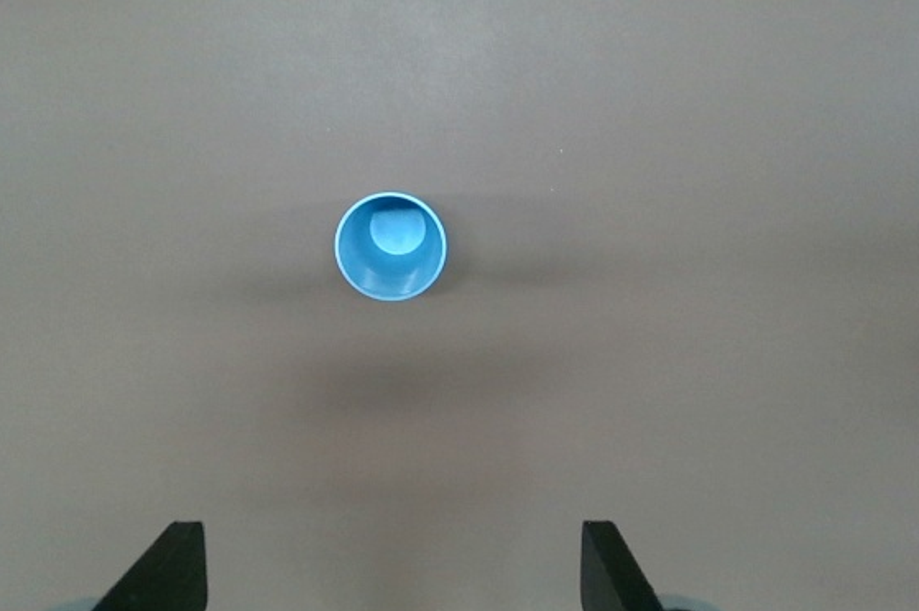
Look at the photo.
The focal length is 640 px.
According to the camera on the gripper, do we move up or down to point at the blue cup?
A. down
B. up
-> B
how far ahead of the gripper tips is the blue cup along its axis
A. 84.7 cm
B. 8.8 cm
C. 18.7 cm
D. 39.8 cm
-> D
Say whether the arm needs to shift left or right to align with the blue cup.
A. left
B. right
-> A
